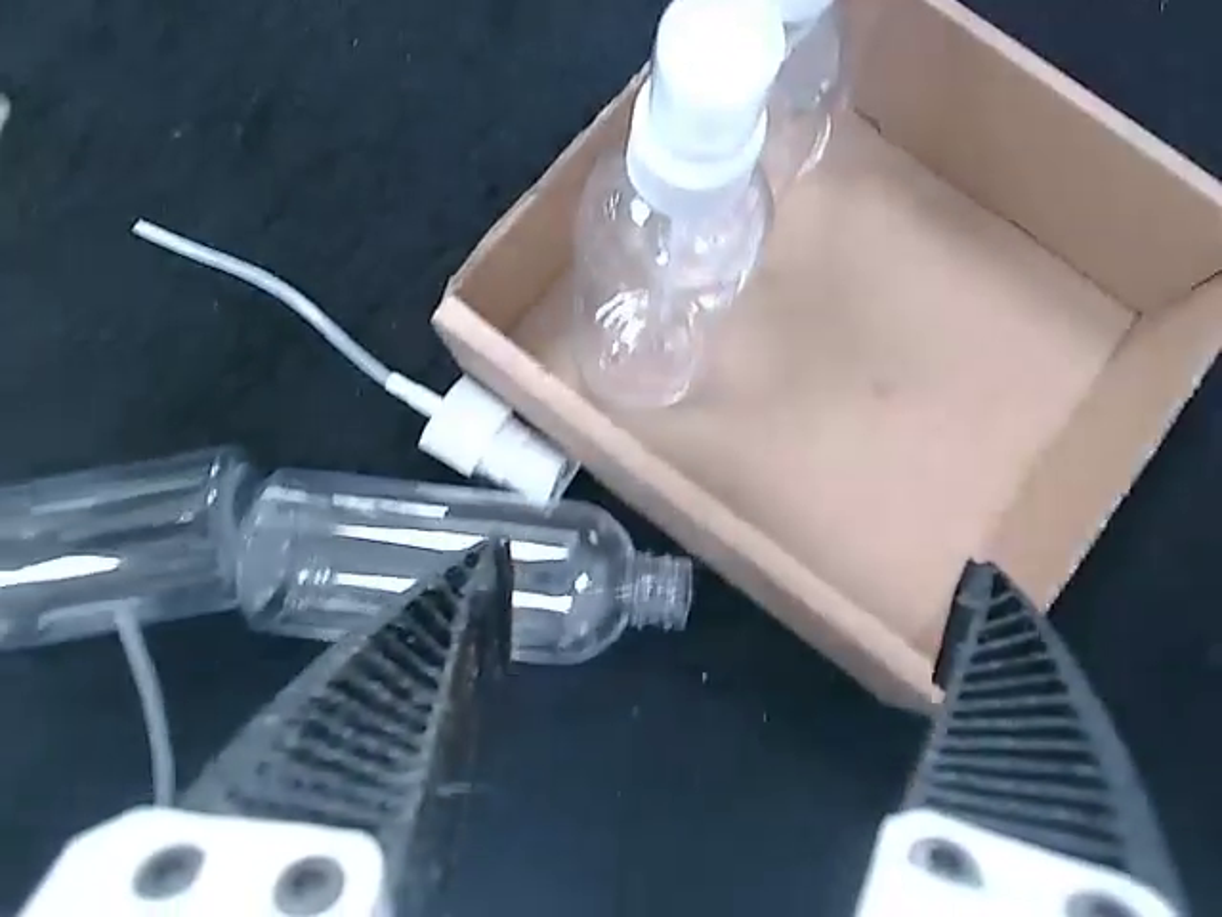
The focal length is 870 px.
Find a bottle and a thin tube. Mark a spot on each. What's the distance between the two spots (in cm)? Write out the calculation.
Bottle: pixel (333, 543), depth ≈ 22.6 cm
Thin tube: pixel (396, 383), depth ≈ 24.7 cm
Offset across the image ≈ 4.5 cm
Depth offset = 24.7 − 22.6 = 2.1 cm
Straight-line distance = √(offset across the image² + depth offset²) = √(4.5² + 2.1²) = 5.0 cm
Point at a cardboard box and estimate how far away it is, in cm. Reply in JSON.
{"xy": [974, 329], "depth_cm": 25.9}
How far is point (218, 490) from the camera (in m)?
0.230
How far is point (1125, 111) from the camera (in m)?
0.272
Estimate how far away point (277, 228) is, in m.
0.270
